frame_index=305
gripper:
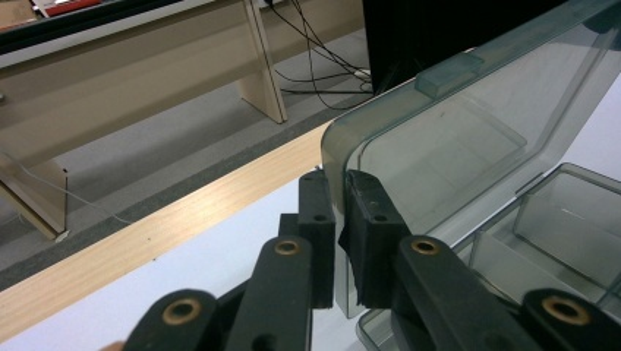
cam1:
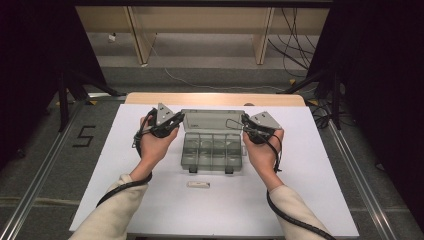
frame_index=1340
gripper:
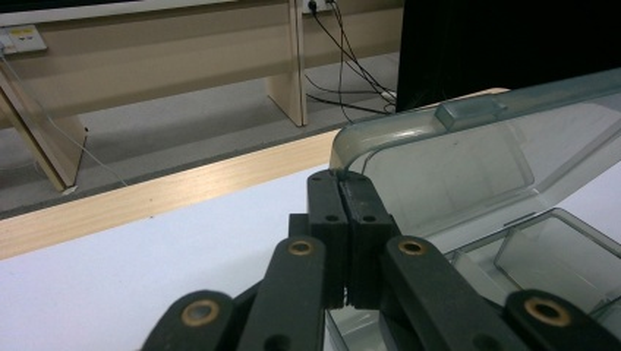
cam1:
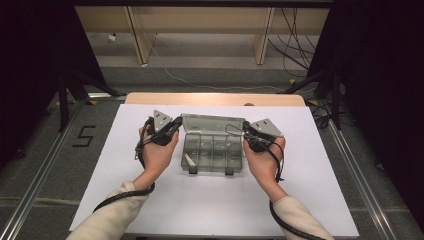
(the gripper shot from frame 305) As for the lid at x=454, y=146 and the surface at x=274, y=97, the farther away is the surface at x=274, y=97.
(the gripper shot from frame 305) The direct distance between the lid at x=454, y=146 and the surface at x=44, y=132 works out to 153.2 cm.
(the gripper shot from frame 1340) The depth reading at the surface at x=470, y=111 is 10.2 cm.
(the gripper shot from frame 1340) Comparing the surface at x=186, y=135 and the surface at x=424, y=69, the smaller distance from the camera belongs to the surface at x=424, y=69.
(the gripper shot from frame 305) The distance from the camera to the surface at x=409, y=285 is 6.3 cm.
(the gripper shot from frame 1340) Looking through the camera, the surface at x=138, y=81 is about 135.8 cm away.
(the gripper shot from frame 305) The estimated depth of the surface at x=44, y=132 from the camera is 122.3 cm.
